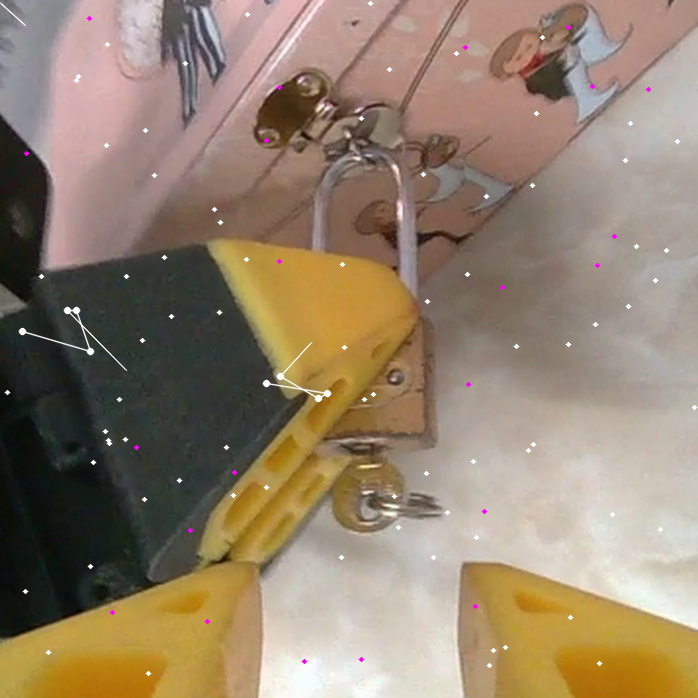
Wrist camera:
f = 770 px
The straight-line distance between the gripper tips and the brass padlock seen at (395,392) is 6.1 cm.
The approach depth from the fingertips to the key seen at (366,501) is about 4.8 cm.
